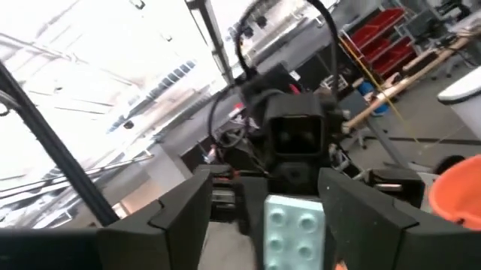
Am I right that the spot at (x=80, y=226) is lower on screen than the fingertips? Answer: Yes
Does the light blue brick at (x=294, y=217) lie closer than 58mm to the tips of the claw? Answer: Yes
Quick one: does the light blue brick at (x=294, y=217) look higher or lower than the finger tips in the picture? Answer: Lower
